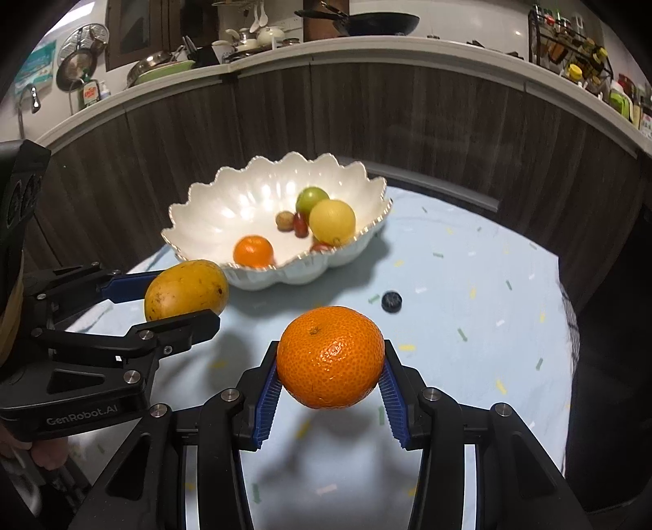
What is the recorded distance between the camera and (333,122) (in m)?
0.649

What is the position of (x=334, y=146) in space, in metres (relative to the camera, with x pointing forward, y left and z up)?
(0.708, -0.014, 0.421)

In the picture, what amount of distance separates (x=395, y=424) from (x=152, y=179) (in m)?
0.927

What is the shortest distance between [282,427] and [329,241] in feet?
0.640

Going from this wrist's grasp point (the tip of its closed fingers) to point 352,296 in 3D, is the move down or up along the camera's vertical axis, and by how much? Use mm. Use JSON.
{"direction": "up", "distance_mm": 21}

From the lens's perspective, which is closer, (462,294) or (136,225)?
(462,294)

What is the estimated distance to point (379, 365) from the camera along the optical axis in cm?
9.3

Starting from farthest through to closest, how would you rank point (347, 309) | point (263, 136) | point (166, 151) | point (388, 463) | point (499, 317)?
1. point (263, 136)
2. point (166, 151)
3. point (499, 317)
4. point (388, 463)
5. point (347, 309)

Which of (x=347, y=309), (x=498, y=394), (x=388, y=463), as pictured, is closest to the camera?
(x=347, y=309)

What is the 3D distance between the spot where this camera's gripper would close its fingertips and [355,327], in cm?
4.0

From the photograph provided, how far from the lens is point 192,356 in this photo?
207 mm

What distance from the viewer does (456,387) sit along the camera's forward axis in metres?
0.179

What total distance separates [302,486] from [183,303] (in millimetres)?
145

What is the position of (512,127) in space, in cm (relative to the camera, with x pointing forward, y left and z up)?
(38.6, -42.5, 35.8)

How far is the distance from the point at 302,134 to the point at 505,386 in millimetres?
845

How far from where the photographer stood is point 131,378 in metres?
0.064

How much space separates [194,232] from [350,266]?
0.211m

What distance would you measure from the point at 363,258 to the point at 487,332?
0.165 meters

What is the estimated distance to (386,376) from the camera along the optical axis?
95 millimetres

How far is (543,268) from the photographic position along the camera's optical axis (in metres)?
0.260

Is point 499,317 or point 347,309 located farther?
point 499,317

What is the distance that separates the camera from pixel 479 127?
440 millimetres

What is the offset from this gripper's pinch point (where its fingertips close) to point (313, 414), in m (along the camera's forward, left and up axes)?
(0.045, 0.014, -0.066)

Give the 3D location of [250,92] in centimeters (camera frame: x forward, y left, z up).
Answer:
(70.0, 29.4, 69.7)

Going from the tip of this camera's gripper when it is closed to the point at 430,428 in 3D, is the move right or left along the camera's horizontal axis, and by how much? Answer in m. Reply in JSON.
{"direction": "right", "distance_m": 0.029}

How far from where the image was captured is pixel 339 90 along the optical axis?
56.3 cm

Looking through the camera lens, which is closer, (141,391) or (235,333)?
(141,391)
